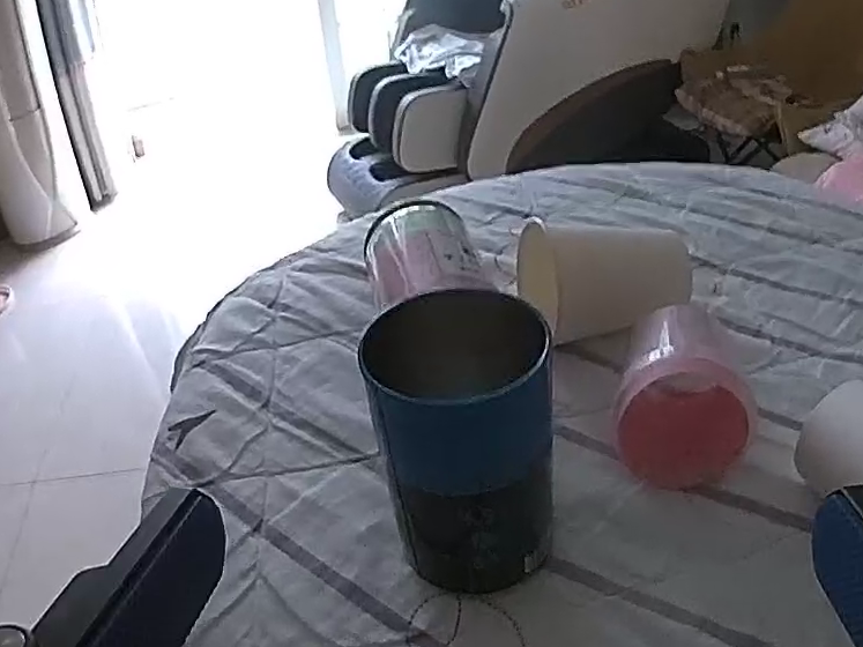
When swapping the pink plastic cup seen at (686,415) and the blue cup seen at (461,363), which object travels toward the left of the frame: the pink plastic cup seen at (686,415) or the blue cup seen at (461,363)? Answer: The pink plastic cup.
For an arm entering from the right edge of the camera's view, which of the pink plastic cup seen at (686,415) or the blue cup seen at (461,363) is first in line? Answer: The pink plastic cup.
